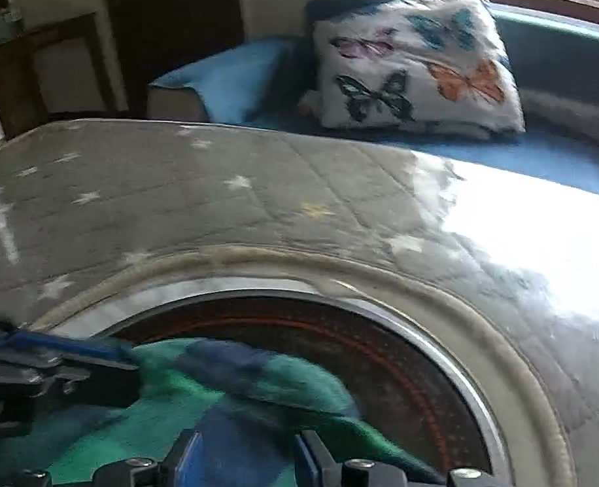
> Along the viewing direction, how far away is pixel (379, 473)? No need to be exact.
Depth: 90 millimeters.
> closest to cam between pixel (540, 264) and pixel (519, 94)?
Pixel (540, 264), by the look of it.
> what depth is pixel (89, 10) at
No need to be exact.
I'd estimate 2315 millimeters.
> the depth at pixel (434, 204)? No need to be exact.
It's 356 millimeters away.
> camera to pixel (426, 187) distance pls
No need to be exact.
Depth: 379 millimeters.
